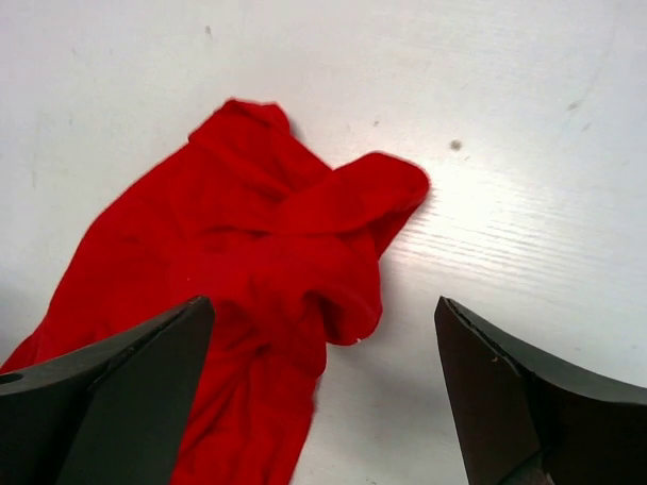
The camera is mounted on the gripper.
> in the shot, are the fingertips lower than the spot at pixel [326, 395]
no
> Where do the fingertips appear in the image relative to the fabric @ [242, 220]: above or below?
below
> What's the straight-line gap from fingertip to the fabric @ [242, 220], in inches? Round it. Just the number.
6
